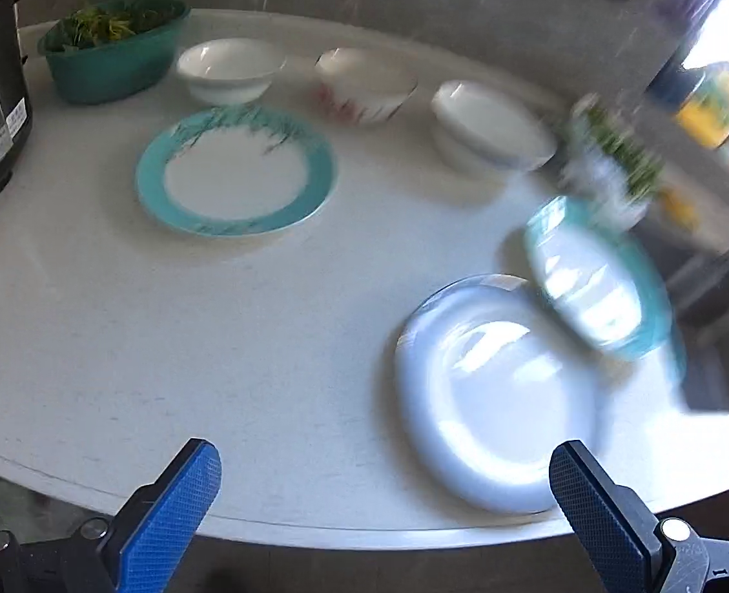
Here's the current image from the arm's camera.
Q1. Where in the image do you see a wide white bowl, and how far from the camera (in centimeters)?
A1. <491, 126>, 50.2 cm

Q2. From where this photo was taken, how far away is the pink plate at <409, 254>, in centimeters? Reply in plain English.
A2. No pink plate in view, so I can't say.

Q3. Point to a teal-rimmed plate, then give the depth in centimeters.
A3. <598, 278>, 40.2 cm

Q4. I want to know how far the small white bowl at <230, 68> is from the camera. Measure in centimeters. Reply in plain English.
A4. Roughly 41.6 cm from the viewpoint.

